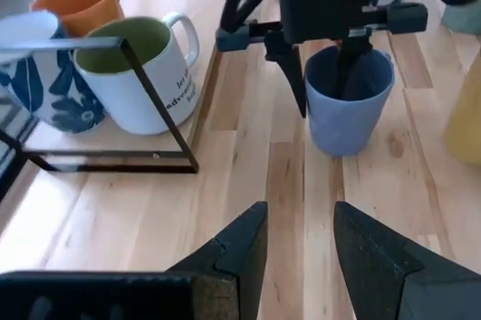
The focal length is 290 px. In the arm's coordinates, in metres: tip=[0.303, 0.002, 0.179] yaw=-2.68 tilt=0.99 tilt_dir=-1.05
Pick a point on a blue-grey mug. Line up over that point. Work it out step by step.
Blue-grey mug: at (343, 113)
Going straight down, the gripper lands at: (310, 310)
Error right in the image: about 0.042 m
Error up in the image: about 0.152 m
Image right, in the arm's axes = (cos(yaw), sin(yaw)) = (cos(-2.68), sin(-2.68)) = (-0.895, -0.445)
Image up, in the arm's axes = (-sin(yaw), cos(yaw)) = (0.445, -0.895)
Move = error right * image right + error up * image up = 0.042 * (-0.895, -0.445) + 0.152 * (0.445, -0.895) = (0.030, -0.155) m
New position = tip + move = (0.303, 0.002) + (0.030, -0.155) = (0.333, -0.153) m
Length of the move = sqrt(0.030^2 + (-0.155)^2) = 0.158 m
Lined up to begin with (within 0.02 m)? 0.158 >= 0.02, so no
